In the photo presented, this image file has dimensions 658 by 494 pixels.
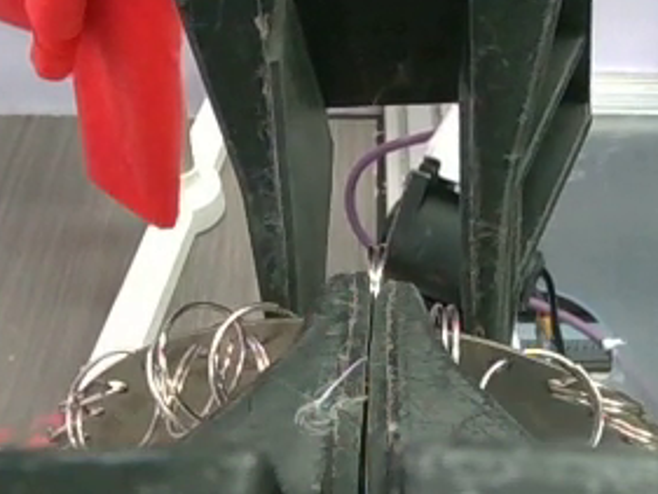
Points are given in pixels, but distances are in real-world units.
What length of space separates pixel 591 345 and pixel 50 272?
0.381m

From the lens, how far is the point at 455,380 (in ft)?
0.333

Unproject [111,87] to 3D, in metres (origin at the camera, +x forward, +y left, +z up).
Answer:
(0.488, 0.115, 0.085)

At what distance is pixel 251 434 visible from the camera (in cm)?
8.6

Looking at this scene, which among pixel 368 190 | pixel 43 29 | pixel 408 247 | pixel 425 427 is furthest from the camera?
pixel 368 190

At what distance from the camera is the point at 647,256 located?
26.26 inches

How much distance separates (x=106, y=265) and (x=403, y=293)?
56.2cm

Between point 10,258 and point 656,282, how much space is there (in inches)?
18.40

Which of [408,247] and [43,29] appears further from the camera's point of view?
[408,247]

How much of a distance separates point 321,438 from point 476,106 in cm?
9.1

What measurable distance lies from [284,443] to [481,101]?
9.3 cm

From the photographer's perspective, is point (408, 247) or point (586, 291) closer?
point (408, 247)

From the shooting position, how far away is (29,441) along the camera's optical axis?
0.537 metres

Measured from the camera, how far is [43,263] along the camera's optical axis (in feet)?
2.217

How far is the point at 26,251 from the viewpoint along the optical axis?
0.683 metres

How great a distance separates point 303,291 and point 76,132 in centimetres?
64.6

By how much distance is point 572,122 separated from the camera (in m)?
0.206

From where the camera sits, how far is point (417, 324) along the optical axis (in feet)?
0.397

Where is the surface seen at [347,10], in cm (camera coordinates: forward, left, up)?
(19.2, -0.4, 5.0)

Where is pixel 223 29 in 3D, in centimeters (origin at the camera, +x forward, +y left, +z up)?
(16.7, 1.9, 4.0)

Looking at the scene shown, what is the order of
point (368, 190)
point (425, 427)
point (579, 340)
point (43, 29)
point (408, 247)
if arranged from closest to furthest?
point (425, 427)
point (43, 29)
point (408, 247)
point (579, 340)
point (368, 190)

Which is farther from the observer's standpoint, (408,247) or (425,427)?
(408,247)

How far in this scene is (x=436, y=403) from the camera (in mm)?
94
